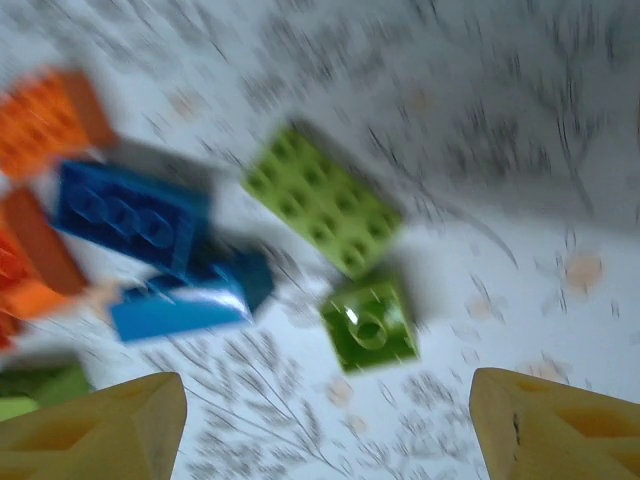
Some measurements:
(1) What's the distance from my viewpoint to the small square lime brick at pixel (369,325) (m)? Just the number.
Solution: 0.154
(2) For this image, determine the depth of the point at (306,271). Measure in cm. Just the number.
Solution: 17.5
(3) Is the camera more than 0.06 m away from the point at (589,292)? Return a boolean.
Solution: True
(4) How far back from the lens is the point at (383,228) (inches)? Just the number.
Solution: 6.0
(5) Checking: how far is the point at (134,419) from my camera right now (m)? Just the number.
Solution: 0.071
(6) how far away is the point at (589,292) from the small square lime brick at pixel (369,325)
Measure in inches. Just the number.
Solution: 3.5
